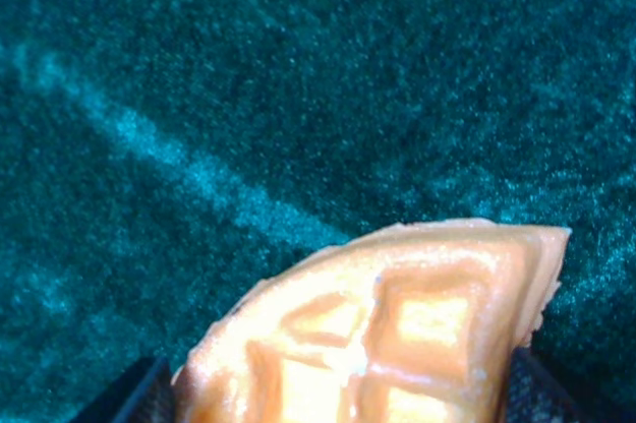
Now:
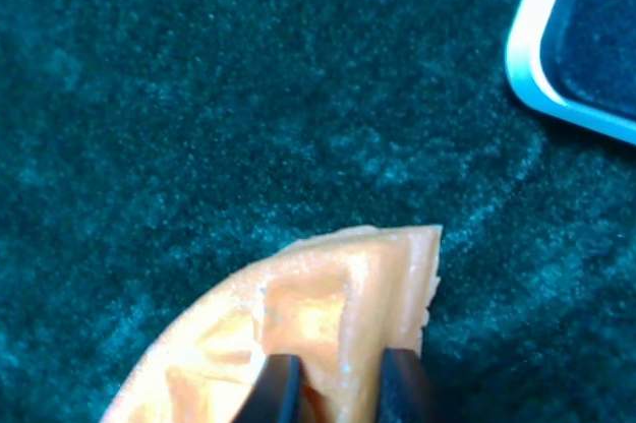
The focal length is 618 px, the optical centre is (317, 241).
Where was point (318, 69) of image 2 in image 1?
[414, 105]
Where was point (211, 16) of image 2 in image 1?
[291, 61]
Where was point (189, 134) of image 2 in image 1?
[275, 190]
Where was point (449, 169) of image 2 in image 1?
[577, 206]
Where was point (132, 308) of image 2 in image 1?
hidden
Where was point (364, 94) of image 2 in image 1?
[470, 128]
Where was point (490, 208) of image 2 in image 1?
[631, 248]
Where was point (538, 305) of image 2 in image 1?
out of view
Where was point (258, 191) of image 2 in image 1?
hidden
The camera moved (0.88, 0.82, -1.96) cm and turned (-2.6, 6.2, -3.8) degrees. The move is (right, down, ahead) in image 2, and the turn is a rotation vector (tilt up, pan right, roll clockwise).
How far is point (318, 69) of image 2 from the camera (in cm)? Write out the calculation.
Same point in image 1: (414, 105)
Lens distortion: small
Corrected for the turn = (414, 105) rotated by (2.6, -6.2, 3.8) degrees = (357, 82)
Shift in x = 357 − 318 = 39 px
Pixels from centre = 357 − 317 = 40 px
Depth = (focal length × move right − pixels from centre × move ahead) / shift = (618 × 0.88 − 40 × (-1.96)) / 39 = (543.84 − (-78.4)) / 39 = 622.24 / 39 = 16.0 cm
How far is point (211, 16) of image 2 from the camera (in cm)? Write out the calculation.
Same point in image 1: (291, 61)
Lens distortion: small
Corrected for the turn = (291, 61) rotated by (2.6, -6.2, 3.8) degrees = (236, 25)
Shift in x = 236 − 211 = 25 px
Pixels from centre = 236 − 317 = -81 px
Depth = (focal length × move right − pixels from centre × move ahead) / shift = (618 × 0.88 − (-81) × (-1.96)) / 25 = (543.84 − 158.76) / 25 = 385.08 / 25 = 15.4 cm
